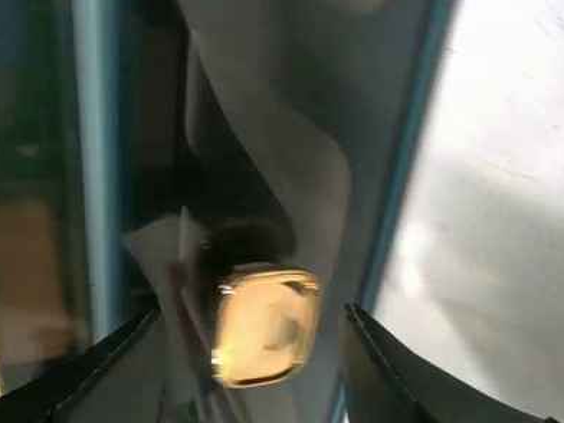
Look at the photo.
The surface at [123, 39] lies at roughly 11 cm from the camera.
Of the surface at [512, 169] and the surface at [436, 380], nearest the camera position is the surface at [436, 380].
Looking at the surface at [216, 258] and the surface at [98, 170], what sits nearer the lens is the surface at [98, 170].
Between the surface at [380, 22] and the surface at [95, 169], the one more in the foreground is the surface at [95, 169].
